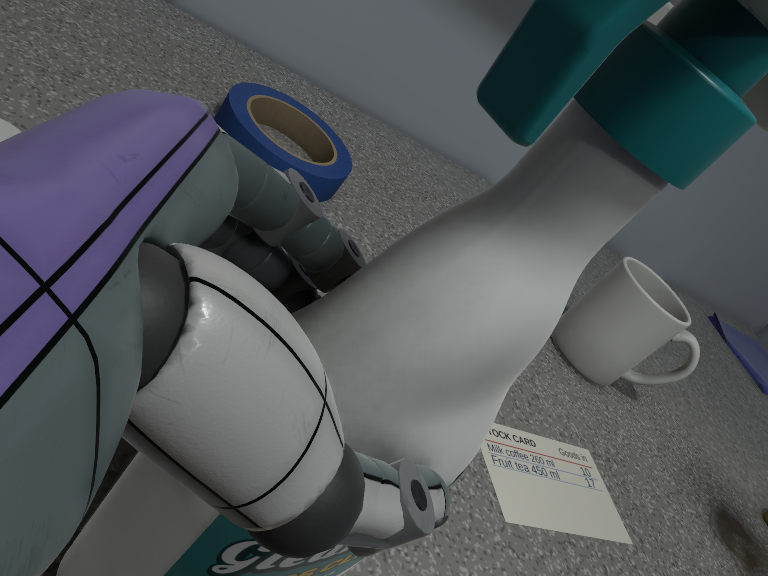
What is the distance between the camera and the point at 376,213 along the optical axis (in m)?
0.57

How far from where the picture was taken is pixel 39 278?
0.07 metres

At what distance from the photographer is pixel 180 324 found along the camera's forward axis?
0.287 feet

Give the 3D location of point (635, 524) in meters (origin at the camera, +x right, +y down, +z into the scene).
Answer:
(0.182, 0.171, 0.475)

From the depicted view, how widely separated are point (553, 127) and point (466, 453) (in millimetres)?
95

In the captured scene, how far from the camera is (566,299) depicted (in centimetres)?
15.2

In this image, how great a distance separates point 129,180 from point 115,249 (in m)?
0.02

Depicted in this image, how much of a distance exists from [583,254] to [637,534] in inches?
15.62

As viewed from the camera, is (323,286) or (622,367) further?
(622,367)

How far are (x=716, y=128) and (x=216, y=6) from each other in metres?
0.59

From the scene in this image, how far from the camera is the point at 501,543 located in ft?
1.22

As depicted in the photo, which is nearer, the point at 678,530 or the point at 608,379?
the point at 678,530

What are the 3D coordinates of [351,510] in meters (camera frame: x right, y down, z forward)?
(-0.006, 0.038, 0.112)

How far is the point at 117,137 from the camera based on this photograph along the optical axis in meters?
0.10

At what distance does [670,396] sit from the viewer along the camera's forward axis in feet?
2.28

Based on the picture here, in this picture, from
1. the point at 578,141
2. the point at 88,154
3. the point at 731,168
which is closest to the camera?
the point at 88,154

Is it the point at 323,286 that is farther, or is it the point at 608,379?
the point at 608,379

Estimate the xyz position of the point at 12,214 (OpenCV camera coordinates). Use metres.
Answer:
(-0.039, -0.008, 0.069)

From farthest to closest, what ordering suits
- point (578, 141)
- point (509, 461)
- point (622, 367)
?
point (622, 367) > point (509, 461) > point (578, 141)

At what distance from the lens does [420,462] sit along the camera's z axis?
168mm

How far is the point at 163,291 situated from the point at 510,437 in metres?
0.40

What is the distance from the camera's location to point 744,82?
123 millimetres

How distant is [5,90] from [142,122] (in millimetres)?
340
